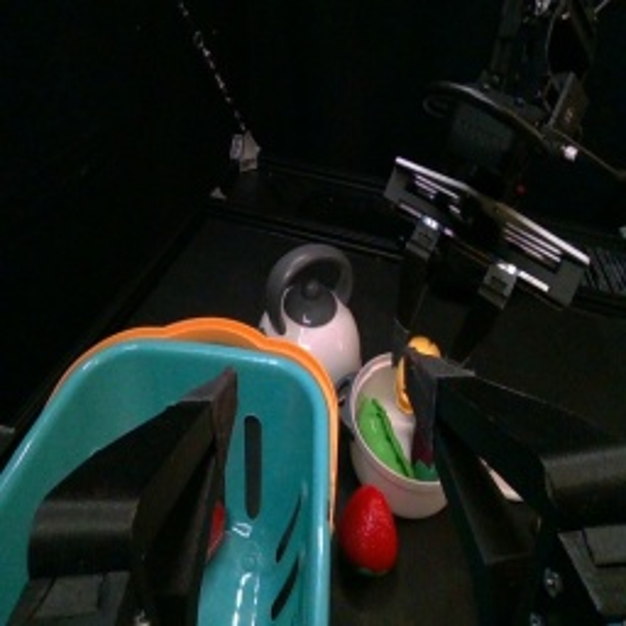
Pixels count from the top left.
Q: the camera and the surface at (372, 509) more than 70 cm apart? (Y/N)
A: N
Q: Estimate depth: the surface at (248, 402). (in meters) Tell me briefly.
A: In camera coordinates, the surface at (248, 402) has a depth of 0.295 m.
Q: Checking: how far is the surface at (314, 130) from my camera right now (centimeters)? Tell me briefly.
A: From where the picture was taken, the surface at (314, 130) is about 77.4 cm away.
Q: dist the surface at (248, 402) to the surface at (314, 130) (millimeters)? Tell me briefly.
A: The Euclidean distance from the surface at (248, 402) to the surface at (314, 130) measures 584 mm.
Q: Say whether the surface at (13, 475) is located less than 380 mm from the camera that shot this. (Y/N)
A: Y
